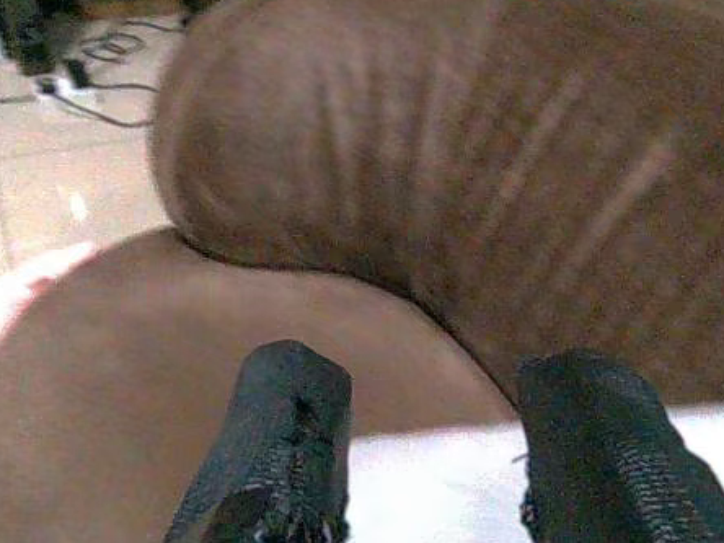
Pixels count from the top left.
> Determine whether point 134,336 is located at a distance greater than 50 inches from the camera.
nope
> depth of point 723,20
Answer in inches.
20.1
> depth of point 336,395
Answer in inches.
3.4
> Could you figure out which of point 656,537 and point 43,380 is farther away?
point 43,380
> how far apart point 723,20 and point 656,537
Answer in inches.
22.0
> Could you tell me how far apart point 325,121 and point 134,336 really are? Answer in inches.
10.9
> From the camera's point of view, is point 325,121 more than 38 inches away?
nope
